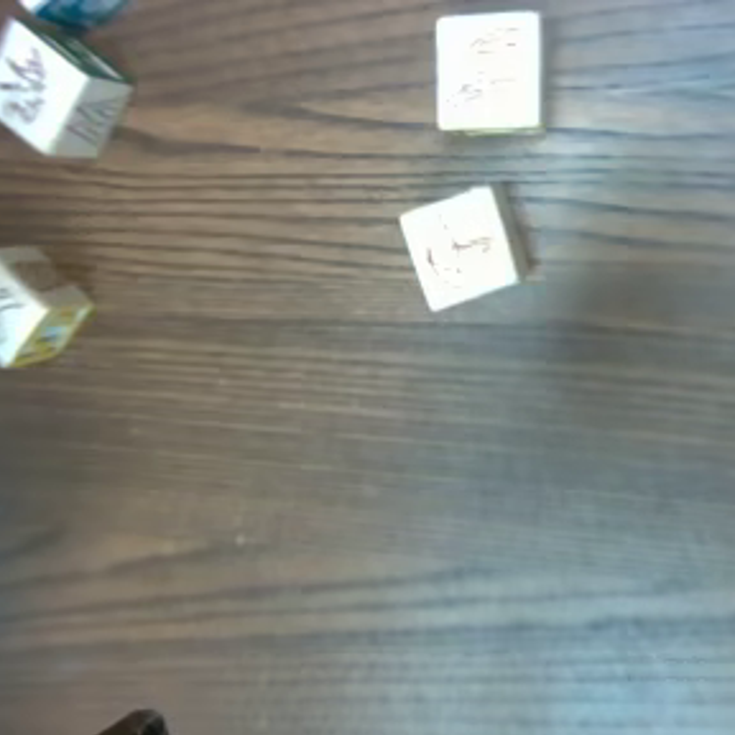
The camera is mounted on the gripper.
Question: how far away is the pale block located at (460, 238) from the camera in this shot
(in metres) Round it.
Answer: 0.25 m.

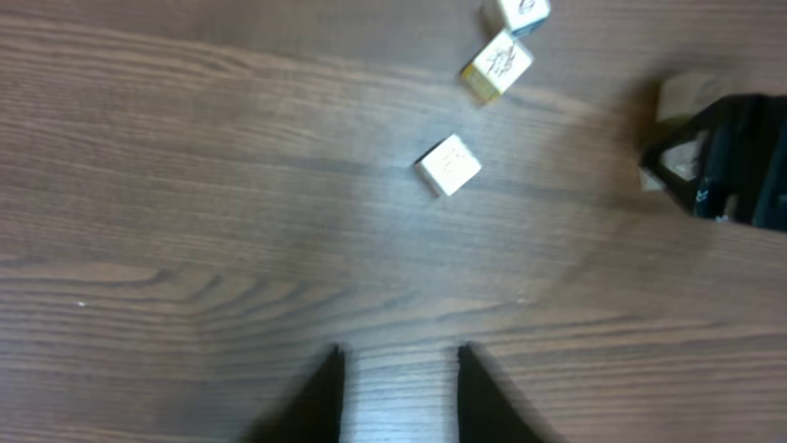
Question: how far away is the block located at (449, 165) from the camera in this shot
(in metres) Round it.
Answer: 0.27 m.

